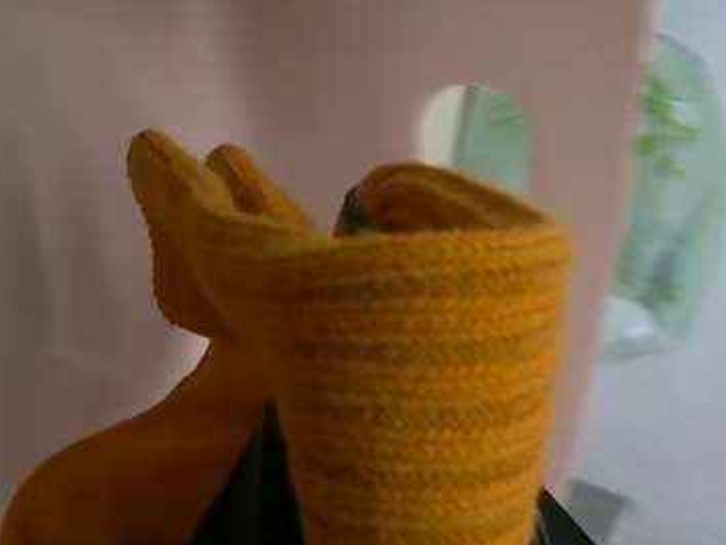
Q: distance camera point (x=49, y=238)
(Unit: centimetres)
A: Approximately 17.2 cm.
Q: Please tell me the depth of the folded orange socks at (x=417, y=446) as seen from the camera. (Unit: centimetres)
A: 5.3 cm.
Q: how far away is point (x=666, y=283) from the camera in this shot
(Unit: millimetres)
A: Maybe 409 mm.
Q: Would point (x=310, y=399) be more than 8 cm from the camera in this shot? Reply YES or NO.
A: NO
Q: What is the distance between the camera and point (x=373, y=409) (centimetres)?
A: 5.3 cm or so.
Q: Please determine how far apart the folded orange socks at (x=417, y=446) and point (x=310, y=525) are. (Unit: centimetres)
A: About 1.1 cm.
